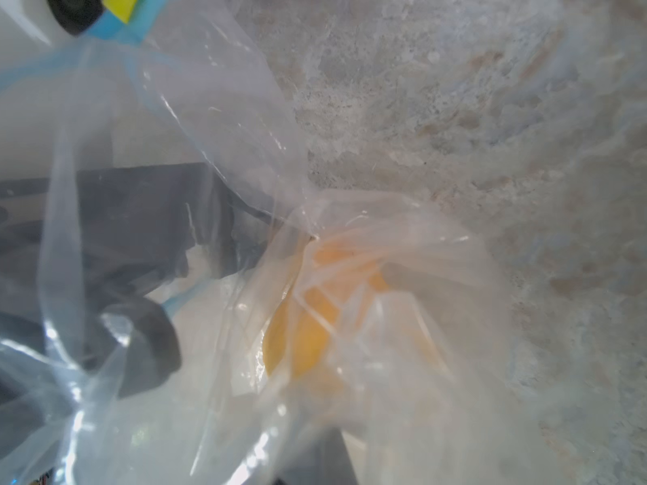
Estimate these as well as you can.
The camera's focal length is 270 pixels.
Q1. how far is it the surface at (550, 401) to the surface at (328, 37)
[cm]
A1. Around 20.8 cm.

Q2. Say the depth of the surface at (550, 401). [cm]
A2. Roughly 12.7 cm from the viewpoint.

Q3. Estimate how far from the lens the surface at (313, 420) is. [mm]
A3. Depth: 78 mm.

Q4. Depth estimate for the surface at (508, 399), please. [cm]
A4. It's 13.2 cm away.

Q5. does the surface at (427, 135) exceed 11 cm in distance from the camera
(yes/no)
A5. yes

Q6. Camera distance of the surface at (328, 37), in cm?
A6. That's 16.3 cm.

